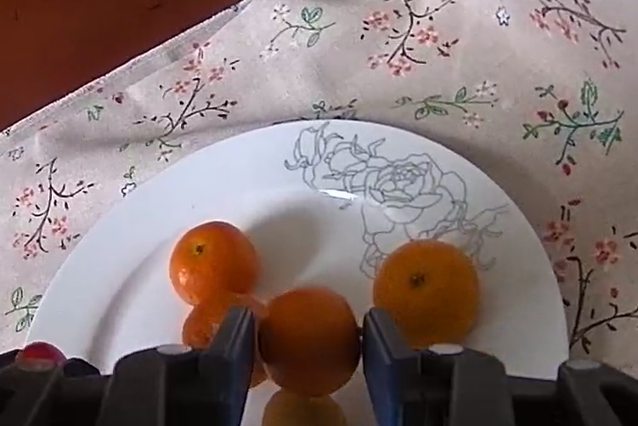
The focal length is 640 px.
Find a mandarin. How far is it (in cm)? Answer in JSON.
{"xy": [426, 282], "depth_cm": 18.2}
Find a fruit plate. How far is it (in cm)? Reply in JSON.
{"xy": [326, 197], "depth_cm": 25.0}
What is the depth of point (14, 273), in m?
0.292
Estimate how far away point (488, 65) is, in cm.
26.7
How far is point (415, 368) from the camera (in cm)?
10.2
